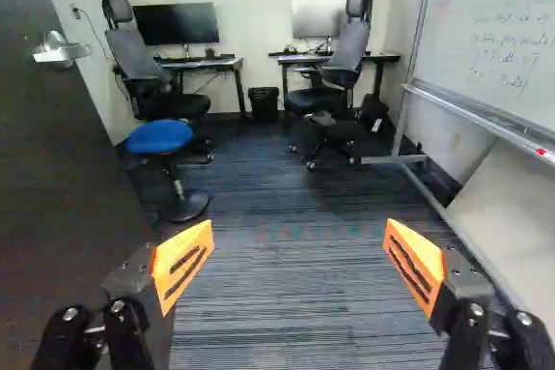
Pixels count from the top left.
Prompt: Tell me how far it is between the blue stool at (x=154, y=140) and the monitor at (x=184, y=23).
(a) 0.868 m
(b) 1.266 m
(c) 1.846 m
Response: (c) 1.846 m

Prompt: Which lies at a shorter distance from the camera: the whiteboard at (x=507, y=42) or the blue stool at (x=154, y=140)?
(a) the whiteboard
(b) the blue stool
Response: (a) the whiteboard

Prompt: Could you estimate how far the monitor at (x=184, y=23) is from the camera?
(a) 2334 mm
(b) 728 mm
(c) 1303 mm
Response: (a) 2334 mm

